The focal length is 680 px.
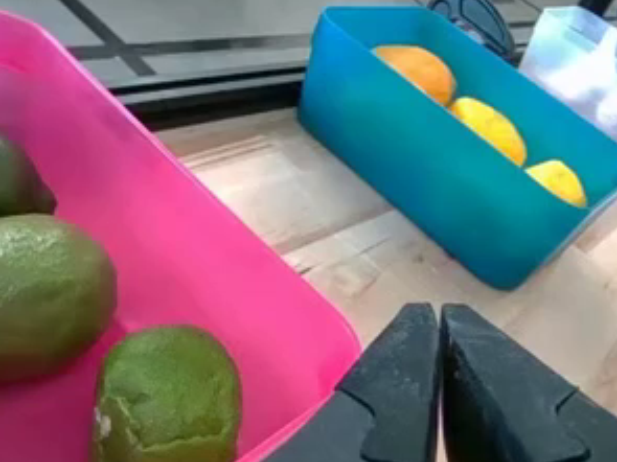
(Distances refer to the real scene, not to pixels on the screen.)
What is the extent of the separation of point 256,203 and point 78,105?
111mm

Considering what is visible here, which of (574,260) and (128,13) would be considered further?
(128,13)

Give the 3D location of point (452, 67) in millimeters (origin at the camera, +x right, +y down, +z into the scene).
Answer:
(98, -111, 451)

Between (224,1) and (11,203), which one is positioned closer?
(11,203)

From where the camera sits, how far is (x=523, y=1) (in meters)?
4.60

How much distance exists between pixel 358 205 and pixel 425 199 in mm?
36

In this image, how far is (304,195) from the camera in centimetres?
35.1

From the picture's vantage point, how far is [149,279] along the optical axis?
0.23 m

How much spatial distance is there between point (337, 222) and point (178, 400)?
0.576 ft

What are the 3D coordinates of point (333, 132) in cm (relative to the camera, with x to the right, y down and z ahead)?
(1.5, -5.6, 38.7)

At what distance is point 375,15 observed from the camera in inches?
16.36

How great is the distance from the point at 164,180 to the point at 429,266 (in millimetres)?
168

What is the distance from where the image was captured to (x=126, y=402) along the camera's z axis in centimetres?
18.4

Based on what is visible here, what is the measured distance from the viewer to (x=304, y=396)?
207mm

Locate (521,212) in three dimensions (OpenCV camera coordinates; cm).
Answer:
(10.4, -0.9, 32.0)

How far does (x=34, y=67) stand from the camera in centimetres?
24.3

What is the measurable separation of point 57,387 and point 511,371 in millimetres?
178

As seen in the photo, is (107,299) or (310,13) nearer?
(107,299)

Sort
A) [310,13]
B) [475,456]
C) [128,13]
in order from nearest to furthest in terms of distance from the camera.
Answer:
[475,456]
[128,13]
[310,13]

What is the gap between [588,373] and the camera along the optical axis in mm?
326

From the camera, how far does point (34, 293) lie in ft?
0.64

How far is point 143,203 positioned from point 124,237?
17 mm

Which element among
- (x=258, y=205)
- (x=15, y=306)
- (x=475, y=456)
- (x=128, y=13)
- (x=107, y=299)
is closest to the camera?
(x=475, y=456)
